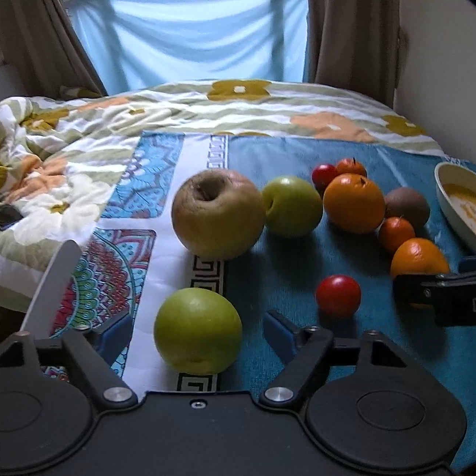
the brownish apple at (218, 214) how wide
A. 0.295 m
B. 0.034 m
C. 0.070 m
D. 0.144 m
C. 0.070 m
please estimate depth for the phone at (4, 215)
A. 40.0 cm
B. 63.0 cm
B. 63.0 cm
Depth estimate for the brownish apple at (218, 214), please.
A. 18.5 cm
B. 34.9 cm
A. 18.5 cm
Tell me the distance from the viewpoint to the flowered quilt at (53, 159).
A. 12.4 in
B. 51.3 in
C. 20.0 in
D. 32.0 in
D. 32.0 in
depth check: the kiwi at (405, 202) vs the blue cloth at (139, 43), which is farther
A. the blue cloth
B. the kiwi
A. the blue cloth
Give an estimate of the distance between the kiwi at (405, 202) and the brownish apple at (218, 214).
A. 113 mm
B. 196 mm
B. 196 mm
